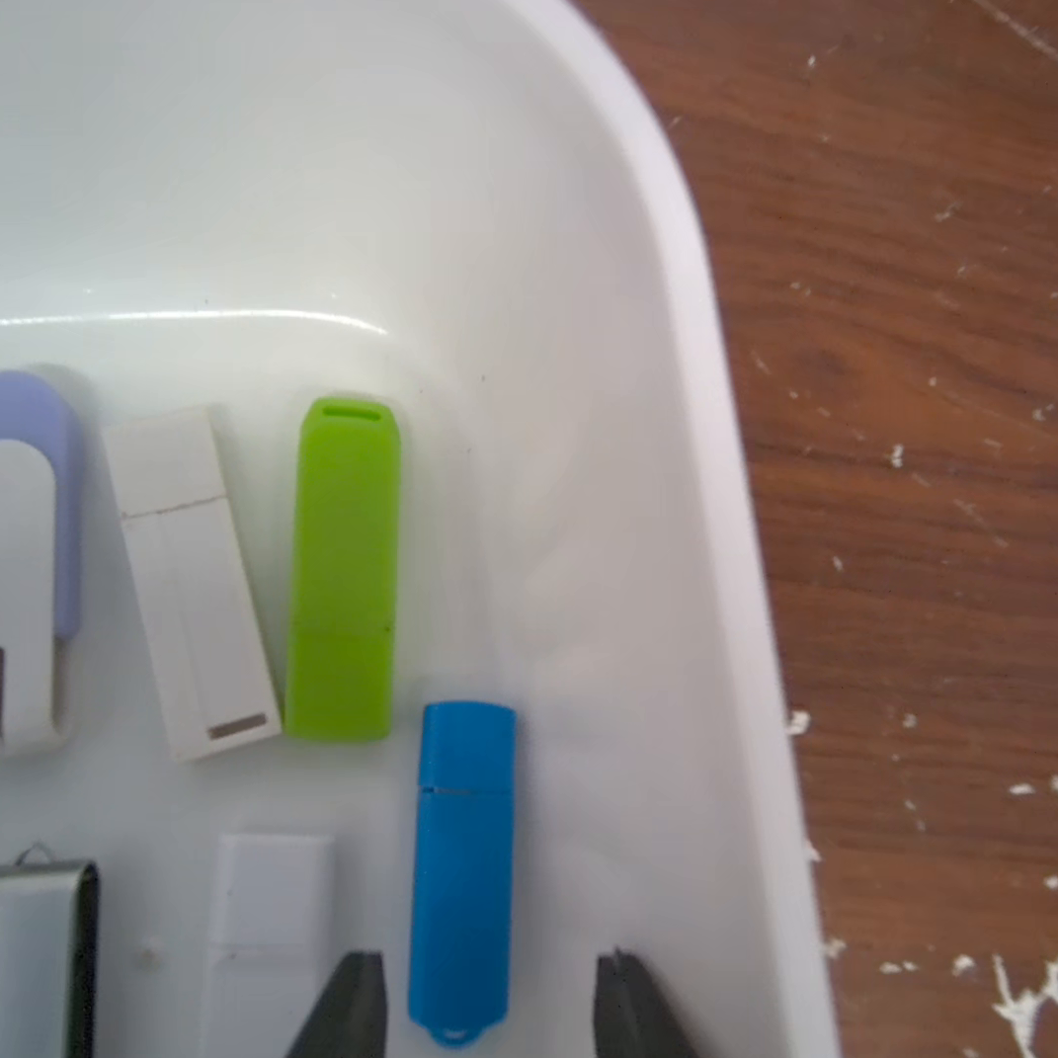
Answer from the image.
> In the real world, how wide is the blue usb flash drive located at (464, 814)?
1.6 centimeters
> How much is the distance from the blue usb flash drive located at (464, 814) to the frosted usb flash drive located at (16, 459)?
9.5 centimeters
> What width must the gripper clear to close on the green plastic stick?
1.8 centimeters
